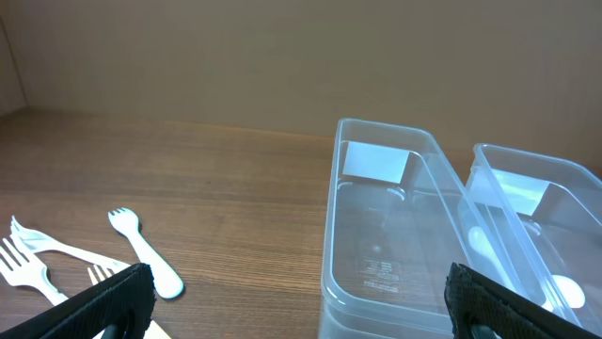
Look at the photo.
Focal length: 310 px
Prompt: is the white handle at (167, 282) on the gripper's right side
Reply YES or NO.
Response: NO

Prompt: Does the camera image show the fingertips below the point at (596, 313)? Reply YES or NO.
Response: NO

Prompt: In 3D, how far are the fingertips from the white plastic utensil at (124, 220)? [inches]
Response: 12.7 in

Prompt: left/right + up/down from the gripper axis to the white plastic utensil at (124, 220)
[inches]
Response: 8.0 in left and 5.2 in down

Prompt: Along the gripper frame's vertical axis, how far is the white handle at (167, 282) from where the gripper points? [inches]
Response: 5.7 in down

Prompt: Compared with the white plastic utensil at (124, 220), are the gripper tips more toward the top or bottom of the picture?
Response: bottom

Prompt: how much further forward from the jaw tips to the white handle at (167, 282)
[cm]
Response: 13.6 cm

